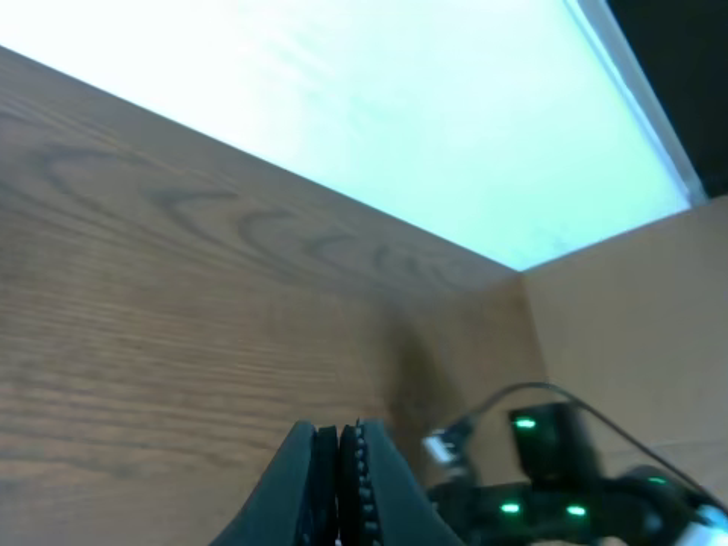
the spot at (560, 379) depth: 107.8 cm
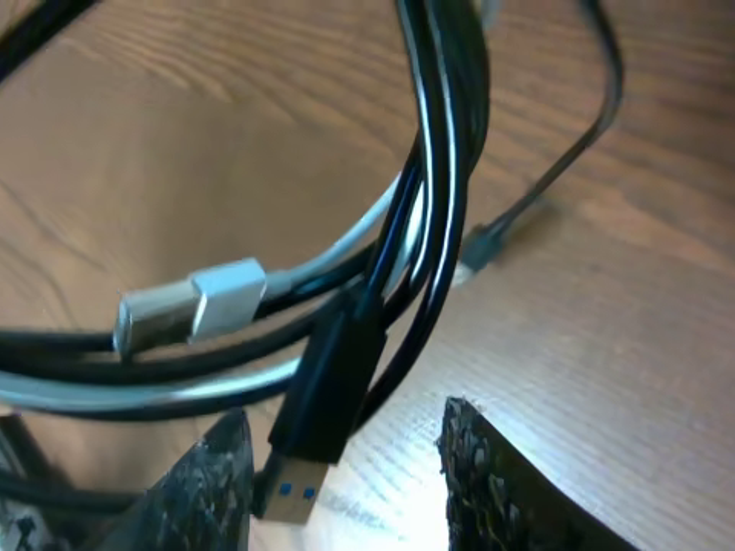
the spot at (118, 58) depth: 48.2 cm
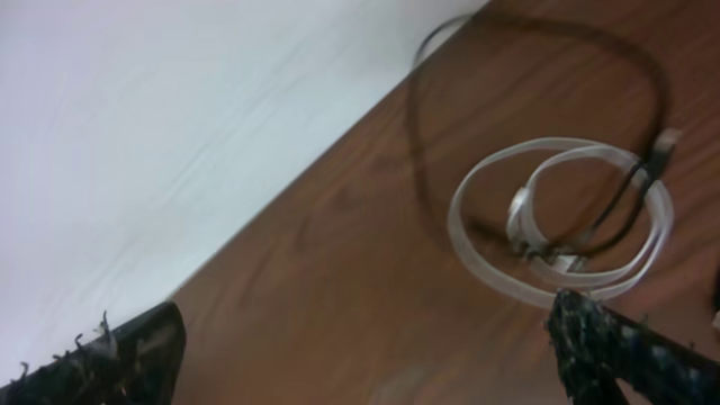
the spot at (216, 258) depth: 61.9 cm
